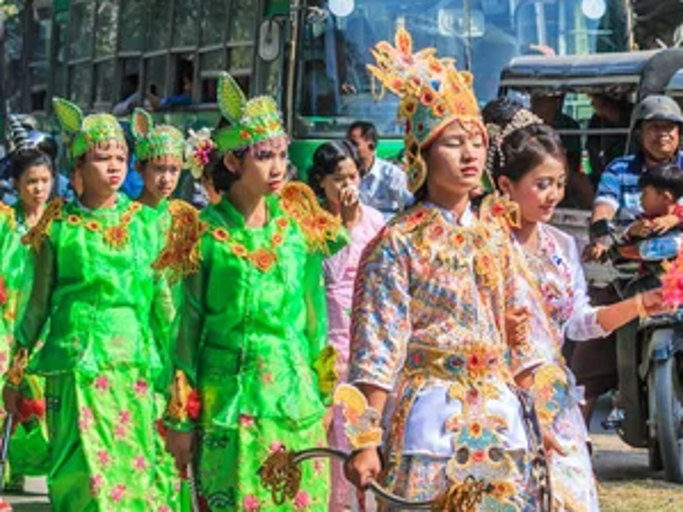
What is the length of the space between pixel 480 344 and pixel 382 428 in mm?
334

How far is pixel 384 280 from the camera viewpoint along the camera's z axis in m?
6.49

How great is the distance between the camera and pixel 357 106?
1949cm

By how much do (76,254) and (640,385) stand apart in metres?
3.66

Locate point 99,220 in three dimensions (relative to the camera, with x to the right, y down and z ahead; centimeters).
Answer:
(-92, -13, 962)

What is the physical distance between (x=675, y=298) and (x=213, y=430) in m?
1.72

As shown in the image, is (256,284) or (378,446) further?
(256,284)

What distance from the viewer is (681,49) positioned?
1506cm

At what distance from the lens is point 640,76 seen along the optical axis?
15128mm

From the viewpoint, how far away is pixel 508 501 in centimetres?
643

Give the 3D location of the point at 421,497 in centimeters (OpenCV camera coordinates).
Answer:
(20, 61, 641)

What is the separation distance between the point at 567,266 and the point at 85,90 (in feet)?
60.3

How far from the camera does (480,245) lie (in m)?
6.55

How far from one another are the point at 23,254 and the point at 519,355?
6021 mm

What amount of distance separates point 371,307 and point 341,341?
4393 millimetres

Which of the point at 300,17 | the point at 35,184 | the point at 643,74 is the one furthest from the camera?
the point at 300,17

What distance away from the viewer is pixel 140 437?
9657 mm

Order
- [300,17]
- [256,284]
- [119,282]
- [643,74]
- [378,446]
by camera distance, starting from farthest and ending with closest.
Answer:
[300,17]
[643,74]
[119,282]
[256,284]
[378,446]

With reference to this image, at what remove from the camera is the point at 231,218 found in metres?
8.17

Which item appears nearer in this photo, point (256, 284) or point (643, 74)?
point (256, 284)

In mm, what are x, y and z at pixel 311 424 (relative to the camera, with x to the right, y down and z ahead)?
(-96, 544, 8179)

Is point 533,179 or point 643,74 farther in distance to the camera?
point 643,74

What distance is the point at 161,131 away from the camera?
33.6 feet
